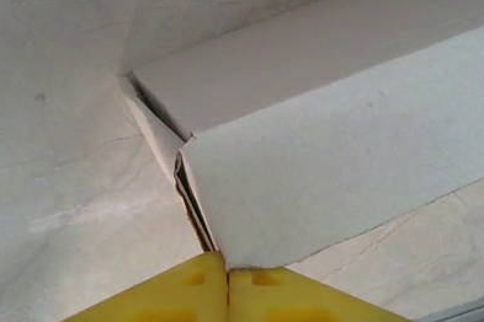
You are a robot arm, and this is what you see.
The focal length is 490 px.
What is the forward (approach-axis) distance from the jaw tips to the box at (307, 127)?
About 0.4 inches along the axis.
Operator question: is the box at (307, 127) to the gripper's left in this view?
no
